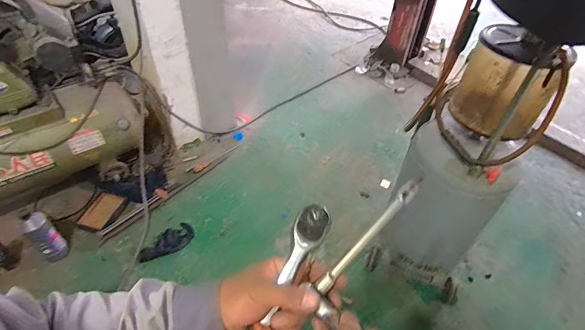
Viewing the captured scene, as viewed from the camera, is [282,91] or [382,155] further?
[282,91]

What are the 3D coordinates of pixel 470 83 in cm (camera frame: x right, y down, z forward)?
(56.4, -25.9, 113.1)

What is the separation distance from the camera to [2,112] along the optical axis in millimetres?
1475

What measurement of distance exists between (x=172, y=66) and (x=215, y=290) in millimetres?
1603

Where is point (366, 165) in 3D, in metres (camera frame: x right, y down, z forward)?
(0.447, 0.002, 2.142)

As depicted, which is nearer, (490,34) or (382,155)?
(490,34)

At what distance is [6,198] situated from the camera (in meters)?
1.673

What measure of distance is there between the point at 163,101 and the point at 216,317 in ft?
5.422

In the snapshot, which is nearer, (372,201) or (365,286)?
(365,286)

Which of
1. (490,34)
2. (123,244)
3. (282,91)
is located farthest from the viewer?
(282,91)

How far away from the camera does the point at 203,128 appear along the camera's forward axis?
2110 mm

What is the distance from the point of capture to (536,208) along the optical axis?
1.976m

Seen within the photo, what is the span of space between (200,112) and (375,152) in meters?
1.065

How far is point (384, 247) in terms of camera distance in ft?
5.347

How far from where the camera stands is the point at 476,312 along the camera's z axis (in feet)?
5.048

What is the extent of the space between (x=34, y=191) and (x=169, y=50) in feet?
3.228

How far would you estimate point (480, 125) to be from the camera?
109.6 cm

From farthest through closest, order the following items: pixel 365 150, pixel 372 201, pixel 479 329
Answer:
pixel 365 150, pixel 372 201, pixel 479 329

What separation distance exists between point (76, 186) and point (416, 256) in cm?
178.7

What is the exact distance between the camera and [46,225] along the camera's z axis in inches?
60.02

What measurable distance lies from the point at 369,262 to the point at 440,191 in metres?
0.451

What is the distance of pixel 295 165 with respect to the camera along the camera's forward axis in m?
2.032

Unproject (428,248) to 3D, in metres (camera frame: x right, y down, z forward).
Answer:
(0.582, 0.360, 1.527)
